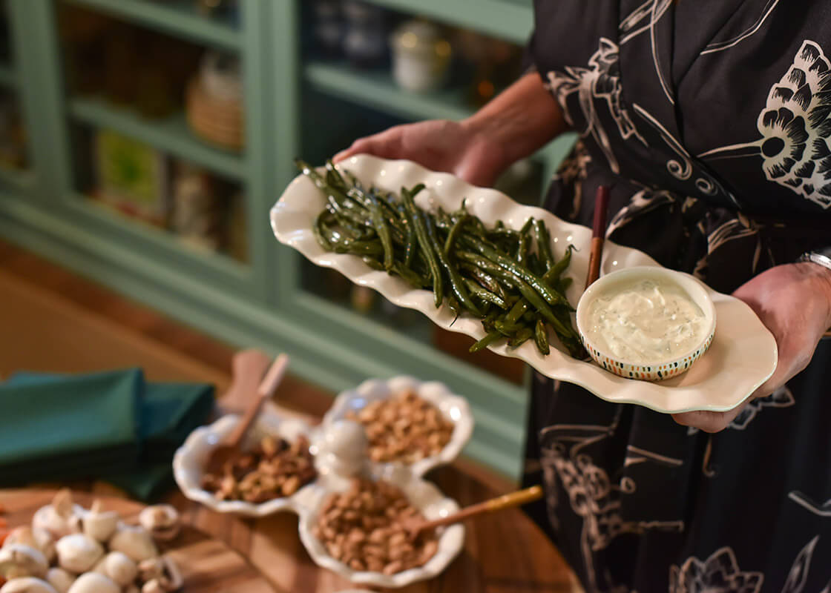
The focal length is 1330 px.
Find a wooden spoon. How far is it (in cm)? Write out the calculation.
Pixel: (477, 509)
Endpoints: (407, 531), (542, 489)
Span in the image = √((542 - 407)² + (531 - 489)²) = 141 px
True span ≈ 12.4 cm
Distance from the camera = focal length · true span / span in the image = 1330 · 12.4 / 141 = 117.0 cm
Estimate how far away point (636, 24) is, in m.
1.059
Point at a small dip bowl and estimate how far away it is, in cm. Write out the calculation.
Pixel: (658, 364)
Endpoints: (576, 322), (714, 324)
Span in the image = √((714 - 576)² + (324 - 322)²) = 138 px
True span ≈ 10.3 cm
Distance from the camera = focal length · true span / span in the image = 1330 · 10.3 / 138 = 99.3 cm
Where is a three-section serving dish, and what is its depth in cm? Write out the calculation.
Pixel: (347, 466)
Endpoints: (175, 474), (457, 456)
Span in the image = √((457 - 175)² + (474 - 456)²) = 283 px
True span ≈ 26.5 cm
Distance from the camera = focal length · true span / span in the image = 1330 · 26.5 / 283 = 124.5 cm
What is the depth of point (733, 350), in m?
0.983
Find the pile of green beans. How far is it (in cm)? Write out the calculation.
Pixel: (452, 257)
Endpoints: (295, 163), (579, 339)
Span in the image = √((579 - 295)² + (339 - 163)²) = 334 px
True span ≈ 28.0 cm
Distance from the camera = focal length · true span / span in the image = 1330 · 28.0 / 334 = 111.5 cm
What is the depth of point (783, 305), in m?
1.000
